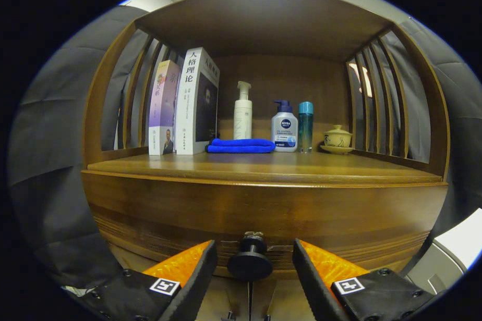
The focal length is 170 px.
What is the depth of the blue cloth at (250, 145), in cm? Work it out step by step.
Real span ≈ 13.3 cm
Endpoints: (207, 145), (275, 145)
Apparent span = 275 - 207 = 68 px
Depth = focal length × real span / apparent span = 170 × 13.3 / 68 = 33.2 cm
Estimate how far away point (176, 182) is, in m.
0.15
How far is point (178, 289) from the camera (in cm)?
6.3
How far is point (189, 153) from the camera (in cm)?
28.8
